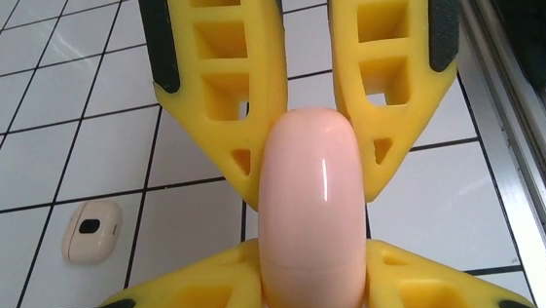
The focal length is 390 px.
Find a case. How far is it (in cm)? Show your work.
Pixel: (311, 224)
Edge pixels: (259, 222), (364, 222)
Size in pixels = 364 − 259 = 105 px
Real size ≈ 1.9 cm
Depth = focal length × real size / size in pixels = 390 × 1.9 / 105 = 7.1 cm
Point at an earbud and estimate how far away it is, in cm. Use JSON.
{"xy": [91, 230], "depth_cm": 31.9}
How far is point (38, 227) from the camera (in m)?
0.363
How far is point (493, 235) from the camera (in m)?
0.269
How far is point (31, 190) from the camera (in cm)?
39.0
